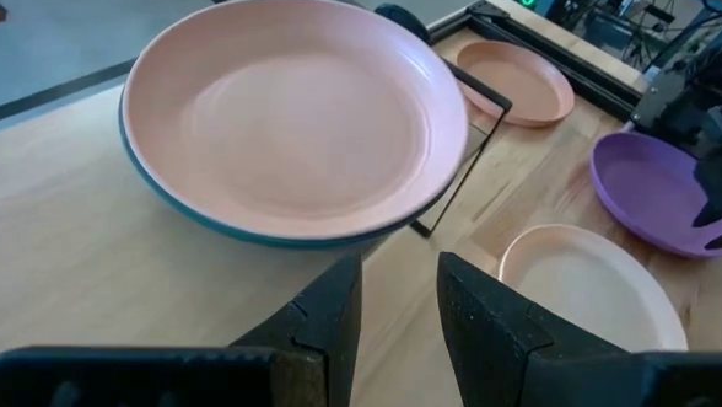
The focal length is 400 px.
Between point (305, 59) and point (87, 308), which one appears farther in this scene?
point (305, 59)

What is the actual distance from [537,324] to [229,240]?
0.178 metres

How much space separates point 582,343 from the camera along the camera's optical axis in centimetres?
6.0

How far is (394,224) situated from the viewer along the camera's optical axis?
19.8 cm

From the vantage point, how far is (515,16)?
0.756 m

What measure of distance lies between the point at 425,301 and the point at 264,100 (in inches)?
9.00

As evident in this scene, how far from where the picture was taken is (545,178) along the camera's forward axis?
0.501 m

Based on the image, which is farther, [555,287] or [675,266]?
[675,266]

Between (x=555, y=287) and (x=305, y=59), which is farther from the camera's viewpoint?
(x=555, y=287)

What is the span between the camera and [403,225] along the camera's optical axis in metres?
0.202

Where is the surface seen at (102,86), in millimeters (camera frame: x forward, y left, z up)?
(1668, 1083, 489)

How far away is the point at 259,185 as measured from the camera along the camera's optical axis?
0.227 metres

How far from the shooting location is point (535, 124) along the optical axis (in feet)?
1.818

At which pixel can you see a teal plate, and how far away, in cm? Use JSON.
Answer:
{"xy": [220, 224], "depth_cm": 18.1}

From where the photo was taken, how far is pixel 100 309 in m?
0.181

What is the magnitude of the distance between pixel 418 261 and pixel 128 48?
2.000 metres

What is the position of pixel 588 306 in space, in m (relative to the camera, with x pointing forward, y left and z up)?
(0.397, -0.231, -0.105)

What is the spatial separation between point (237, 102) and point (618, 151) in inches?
20.48
